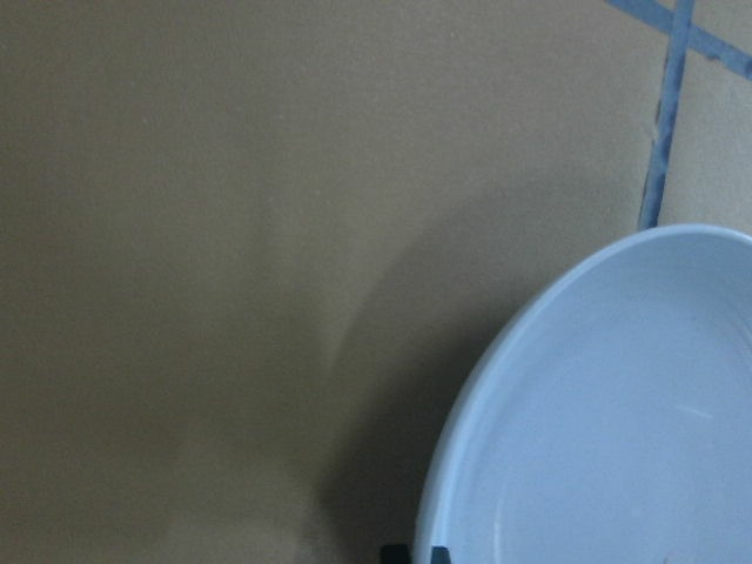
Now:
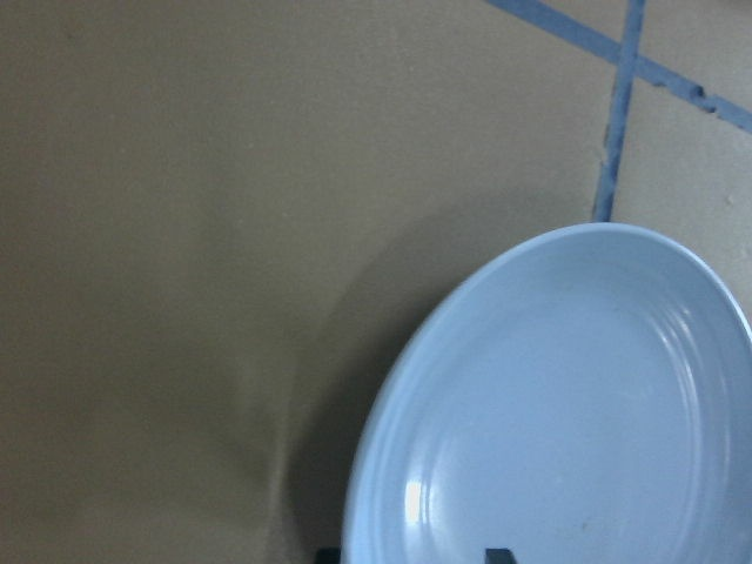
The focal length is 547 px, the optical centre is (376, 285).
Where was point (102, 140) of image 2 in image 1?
[120, 108]
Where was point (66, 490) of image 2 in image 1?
[82, 491]
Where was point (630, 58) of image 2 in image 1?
[683, 27]
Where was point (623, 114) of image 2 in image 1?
[675, 89]
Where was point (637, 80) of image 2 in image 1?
[690, 52]
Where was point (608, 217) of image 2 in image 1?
[659, 202]
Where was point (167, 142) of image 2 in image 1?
[190, 112]
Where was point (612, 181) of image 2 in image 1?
[664, 161]
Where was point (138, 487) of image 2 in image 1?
[159, 488]
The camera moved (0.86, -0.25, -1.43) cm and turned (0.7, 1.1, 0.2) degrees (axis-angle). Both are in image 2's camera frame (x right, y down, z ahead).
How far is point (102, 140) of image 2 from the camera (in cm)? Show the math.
In image 1: (120, 108)
Lens distortion: small
Without the rotation = (120, 108) rotated by (-0.7, -1.1, -0.2) degrees = (107, 115)
Shift in y = 115 - 140 = -25 px
Pixels from centre = 115 - 285 = -170 px
Depth = (focal length × move down - pixels from centre × move ahead) / shift = (547 × (-0.25) - (-170) × (-1.43)) / (-25) = (-136.75 - 243.1) / (-25) = -379.85 / (-25) = 15.2 cm
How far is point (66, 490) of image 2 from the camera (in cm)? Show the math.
In image 1: (82, 491)
Lens distortion: small
Without the rotation = (82, 491) rotated by (-0.7, -1.1, -0.2) degrees = (68, 502)
Shift in y = 502 - 490 = 12 px
Pixels from centre = 502 - 285 = 217 px
Depth = (focal length × move down - pixels from centre × move ahead) / shift = (547 × (-0.25) - 217 × (-1.43)) / 12 = (-136.75 - (-310.31)) / 12 = 173.56 / 12 = 14.5 cm
